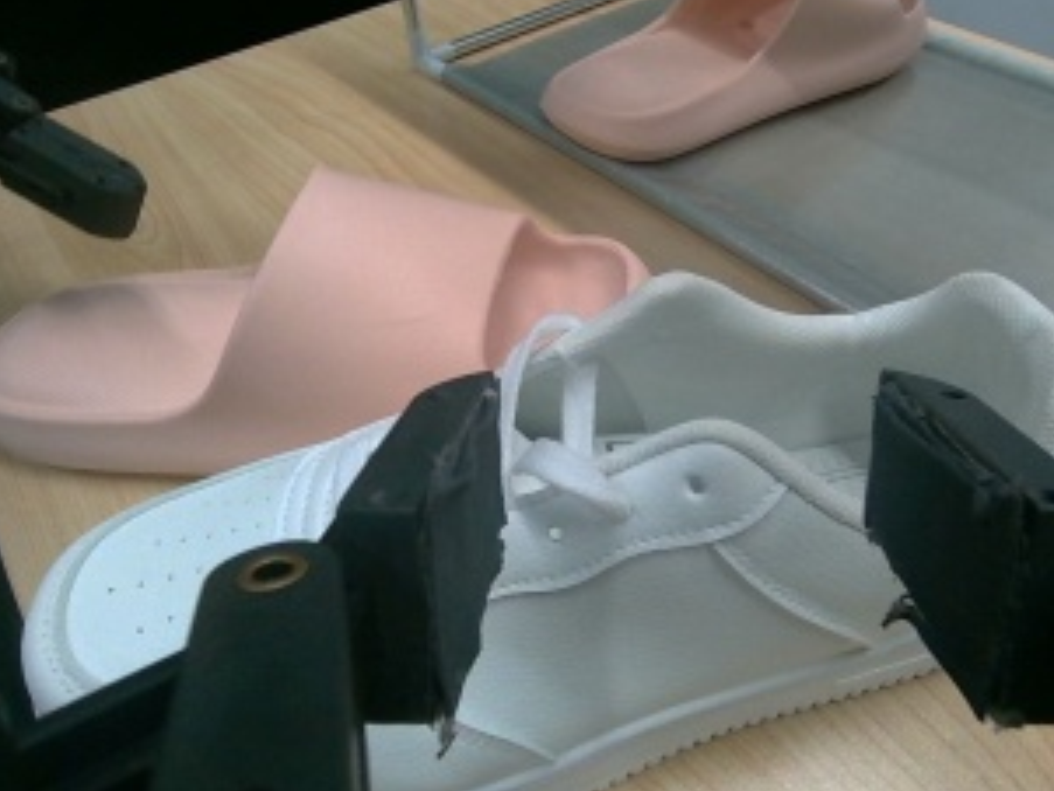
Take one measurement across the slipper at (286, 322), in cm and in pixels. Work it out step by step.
True span ≈ 20.9 cm
Endpoints: (6, 447), (521, 218)
Apparent span = sqrt((521 - 6)^2 + (447 - 218)^2) = 564 px
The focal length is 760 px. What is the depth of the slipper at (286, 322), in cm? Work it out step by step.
Distance from the camera = focal length * true span / apparent span = 760 * 20.9 / 564 = 28.2 cm
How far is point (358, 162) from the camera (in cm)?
41.9
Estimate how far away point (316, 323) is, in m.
0.24
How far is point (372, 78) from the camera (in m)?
0.49
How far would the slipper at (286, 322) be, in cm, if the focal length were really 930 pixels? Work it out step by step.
Distance from the camera = focal length * true span / apparent span = 930 * 20.9 / 564 = 34.5 cm
